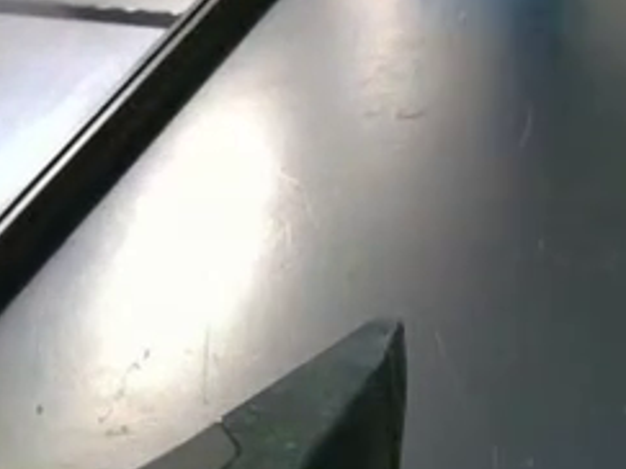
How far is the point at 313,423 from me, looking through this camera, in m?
0.08 m
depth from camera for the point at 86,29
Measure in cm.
292 cm
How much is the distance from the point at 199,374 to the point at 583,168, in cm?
17 cm
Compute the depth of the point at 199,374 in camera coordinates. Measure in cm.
34 cm
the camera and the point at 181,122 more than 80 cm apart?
no
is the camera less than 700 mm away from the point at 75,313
yes
